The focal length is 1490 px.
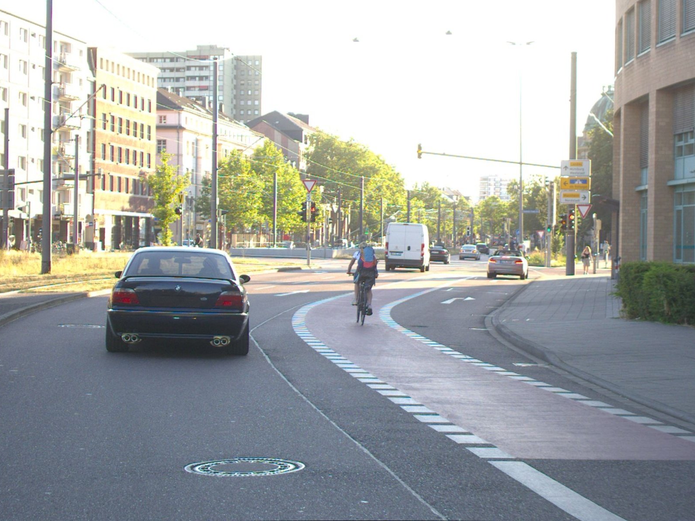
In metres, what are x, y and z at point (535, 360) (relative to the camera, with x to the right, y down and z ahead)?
(2.54, 1.34, 20.04)

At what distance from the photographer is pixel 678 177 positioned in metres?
51.4

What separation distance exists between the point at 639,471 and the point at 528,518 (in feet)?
6.37

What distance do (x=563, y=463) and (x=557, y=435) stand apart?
157 cm

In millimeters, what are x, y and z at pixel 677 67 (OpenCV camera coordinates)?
(11185, -6511, 50318)

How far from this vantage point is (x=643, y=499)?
871 cm

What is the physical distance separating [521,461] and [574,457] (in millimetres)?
453

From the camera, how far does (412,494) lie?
863 cm

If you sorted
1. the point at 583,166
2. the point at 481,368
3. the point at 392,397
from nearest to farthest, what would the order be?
the point at 392,397 < the point at 481,368 < the point at 583,166

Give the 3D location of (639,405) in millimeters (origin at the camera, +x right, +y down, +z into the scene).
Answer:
(2791, 1379, 14197)

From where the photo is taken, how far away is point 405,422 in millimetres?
12139

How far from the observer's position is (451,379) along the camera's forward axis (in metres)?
16.3

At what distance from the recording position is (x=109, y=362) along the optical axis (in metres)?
17.3

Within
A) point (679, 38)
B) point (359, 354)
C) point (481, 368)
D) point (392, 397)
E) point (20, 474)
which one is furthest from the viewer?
point (679, 38)

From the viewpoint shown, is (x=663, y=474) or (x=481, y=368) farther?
(x=481, y=368)

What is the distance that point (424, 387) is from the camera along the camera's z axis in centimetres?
1513

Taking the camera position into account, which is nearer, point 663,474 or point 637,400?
point 663,474

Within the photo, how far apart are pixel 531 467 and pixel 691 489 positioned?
1.17 metres

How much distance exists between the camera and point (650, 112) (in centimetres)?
5679

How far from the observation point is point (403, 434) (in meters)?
11.2

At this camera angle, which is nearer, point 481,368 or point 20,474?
point 20,474

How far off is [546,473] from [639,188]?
48.6m

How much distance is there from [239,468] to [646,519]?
2780 millimetres
